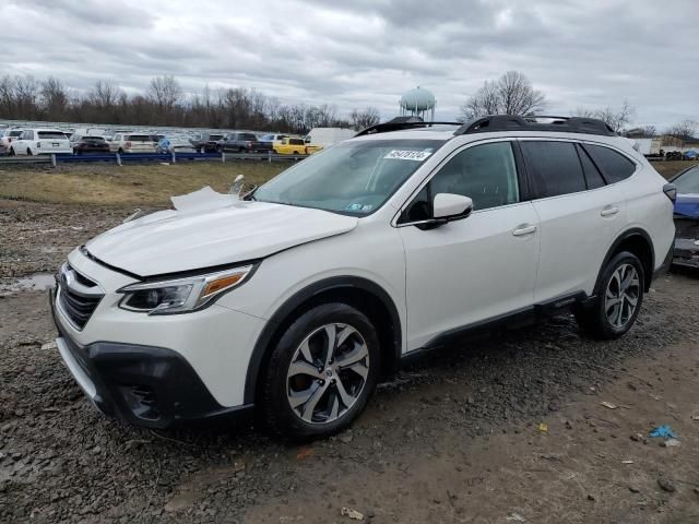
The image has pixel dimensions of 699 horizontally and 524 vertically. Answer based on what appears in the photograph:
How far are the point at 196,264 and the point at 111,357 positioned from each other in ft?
1.85

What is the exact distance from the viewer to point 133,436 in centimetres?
312

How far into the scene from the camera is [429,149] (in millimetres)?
3568

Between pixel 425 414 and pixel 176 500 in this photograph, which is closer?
pixel 176 500

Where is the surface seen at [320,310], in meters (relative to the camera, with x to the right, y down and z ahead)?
(-0.15, 0.26, 2.88)

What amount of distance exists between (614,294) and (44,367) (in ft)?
15.1

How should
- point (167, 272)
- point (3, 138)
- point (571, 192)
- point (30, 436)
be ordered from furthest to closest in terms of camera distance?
1. point (3, 138)
2. point (571, 192)
3. point (30, 436)
4. point (167, 272)

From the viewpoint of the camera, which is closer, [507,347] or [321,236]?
[321,236]

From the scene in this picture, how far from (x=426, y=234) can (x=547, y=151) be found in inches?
61.8

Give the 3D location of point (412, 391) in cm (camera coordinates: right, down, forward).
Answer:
(44, 90, 377)

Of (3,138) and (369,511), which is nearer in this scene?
(369,511)

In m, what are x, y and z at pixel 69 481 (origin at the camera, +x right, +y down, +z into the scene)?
(-1.40, 1.10, 2.71)

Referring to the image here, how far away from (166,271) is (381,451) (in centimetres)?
154

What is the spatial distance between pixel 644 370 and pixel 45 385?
14.5ft

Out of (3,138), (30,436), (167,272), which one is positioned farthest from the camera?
(3,138)

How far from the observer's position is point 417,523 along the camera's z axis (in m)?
2.48

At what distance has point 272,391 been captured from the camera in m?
2.75

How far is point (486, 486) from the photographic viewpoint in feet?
9.07

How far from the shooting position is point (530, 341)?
4.84 meters

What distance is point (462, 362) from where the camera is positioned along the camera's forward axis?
4289mm

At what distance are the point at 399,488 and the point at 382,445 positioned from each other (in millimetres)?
381

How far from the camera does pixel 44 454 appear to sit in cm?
293

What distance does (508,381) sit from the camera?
3979 millimetres
